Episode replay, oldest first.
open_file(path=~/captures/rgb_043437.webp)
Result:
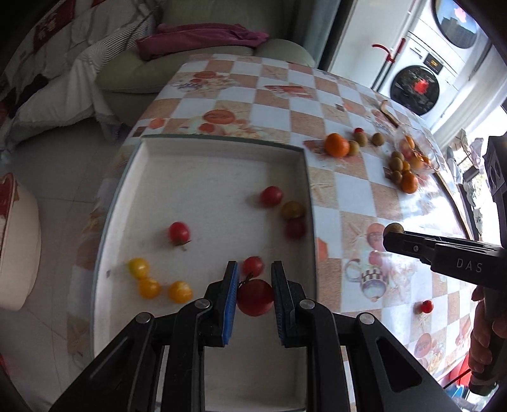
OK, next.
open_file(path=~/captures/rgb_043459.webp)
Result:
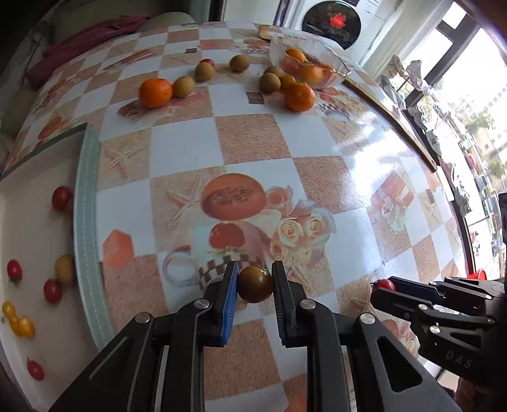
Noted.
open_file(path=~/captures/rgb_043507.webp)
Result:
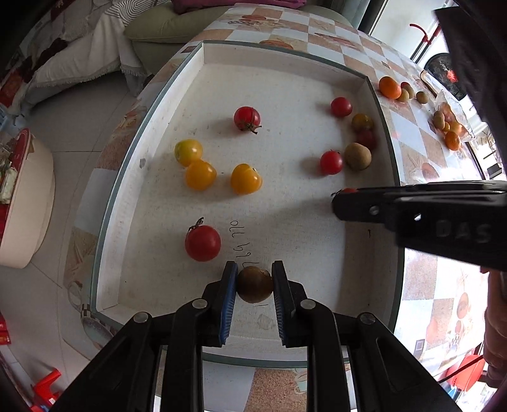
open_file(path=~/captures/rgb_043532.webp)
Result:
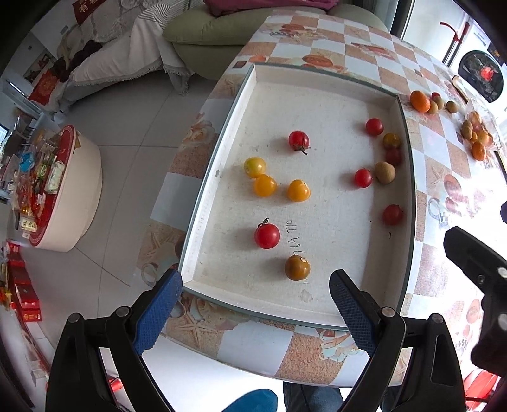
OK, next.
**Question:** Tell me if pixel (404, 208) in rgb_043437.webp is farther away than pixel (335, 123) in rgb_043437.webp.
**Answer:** No

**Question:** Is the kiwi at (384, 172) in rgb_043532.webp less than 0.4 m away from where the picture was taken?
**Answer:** Yes

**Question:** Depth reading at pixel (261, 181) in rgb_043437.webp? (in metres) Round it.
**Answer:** 0.24 m

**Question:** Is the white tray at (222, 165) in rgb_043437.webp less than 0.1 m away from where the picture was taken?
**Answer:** No

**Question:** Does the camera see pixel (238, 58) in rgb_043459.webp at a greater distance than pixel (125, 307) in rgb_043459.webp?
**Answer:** Yes

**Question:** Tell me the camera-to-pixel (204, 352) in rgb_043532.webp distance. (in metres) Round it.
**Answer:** 0.17 m

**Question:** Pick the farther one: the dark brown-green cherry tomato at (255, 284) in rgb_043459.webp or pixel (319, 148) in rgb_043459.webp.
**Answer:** Pixel (319, 148) in rgb_043459.webp

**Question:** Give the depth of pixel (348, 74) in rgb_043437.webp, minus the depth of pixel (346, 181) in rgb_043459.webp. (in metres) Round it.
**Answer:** 0.53 m

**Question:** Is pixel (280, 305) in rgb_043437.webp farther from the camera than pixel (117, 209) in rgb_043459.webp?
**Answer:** No

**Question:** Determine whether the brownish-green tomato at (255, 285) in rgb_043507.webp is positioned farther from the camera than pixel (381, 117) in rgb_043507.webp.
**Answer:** No

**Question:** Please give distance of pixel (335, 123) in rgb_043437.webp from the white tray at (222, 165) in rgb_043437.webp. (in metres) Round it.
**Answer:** 0.23 m

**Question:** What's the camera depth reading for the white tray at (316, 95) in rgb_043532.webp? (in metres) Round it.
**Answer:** 0.22 m

